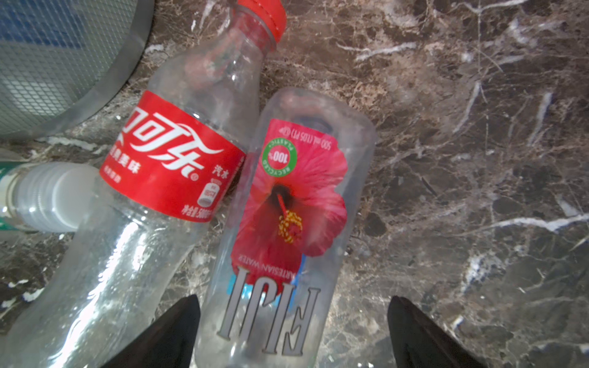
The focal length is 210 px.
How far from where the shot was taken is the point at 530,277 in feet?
0.50

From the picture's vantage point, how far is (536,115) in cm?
15.6

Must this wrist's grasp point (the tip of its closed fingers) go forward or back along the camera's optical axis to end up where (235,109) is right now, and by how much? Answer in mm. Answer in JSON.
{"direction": "forward", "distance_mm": 19}

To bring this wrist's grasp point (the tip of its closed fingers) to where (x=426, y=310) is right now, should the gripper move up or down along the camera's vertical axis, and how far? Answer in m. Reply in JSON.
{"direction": "down", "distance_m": 0.033}

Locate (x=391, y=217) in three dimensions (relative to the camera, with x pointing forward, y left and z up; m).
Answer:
(0.155, -0.075, -0.019)

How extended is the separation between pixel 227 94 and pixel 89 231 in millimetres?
93

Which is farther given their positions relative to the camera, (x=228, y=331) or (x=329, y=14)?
(x=329, y=14)

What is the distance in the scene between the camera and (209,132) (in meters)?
0.10

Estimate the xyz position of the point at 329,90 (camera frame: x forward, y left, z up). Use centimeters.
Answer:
(16.0, -2.9, 7.2)

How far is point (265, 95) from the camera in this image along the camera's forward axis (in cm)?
16.0

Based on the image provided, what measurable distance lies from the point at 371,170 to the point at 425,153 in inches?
1.67

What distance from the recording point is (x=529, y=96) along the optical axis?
0.16 metres

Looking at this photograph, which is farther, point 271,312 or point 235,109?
point 235,109

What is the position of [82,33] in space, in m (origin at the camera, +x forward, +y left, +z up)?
(0.127, 0.128, 0.090)

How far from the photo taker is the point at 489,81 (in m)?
0.16

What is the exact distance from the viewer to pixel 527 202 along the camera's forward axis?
154mm

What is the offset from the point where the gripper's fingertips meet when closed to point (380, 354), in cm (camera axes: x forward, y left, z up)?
(5.7, -6.6, -6.2)

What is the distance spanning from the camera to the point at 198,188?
10.7 centimetres

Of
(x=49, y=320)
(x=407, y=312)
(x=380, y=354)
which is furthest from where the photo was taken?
(x=380, y=354)

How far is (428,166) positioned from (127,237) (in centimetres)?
19.6

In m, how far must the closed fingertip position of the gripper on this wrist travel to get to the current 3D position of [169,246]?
0.07

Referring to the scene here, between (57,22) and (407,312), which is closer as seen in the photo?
(407,312)

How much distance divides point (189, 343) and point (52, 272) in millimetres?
157

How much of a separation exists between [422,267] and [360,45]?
165mm

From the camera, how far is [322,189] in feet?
0.30

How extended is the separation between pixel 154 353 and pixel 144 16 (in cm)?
20.5

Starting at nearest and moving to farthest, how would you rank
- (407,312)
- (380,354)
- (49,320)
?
(407,312) → (49,320) → (380,354)
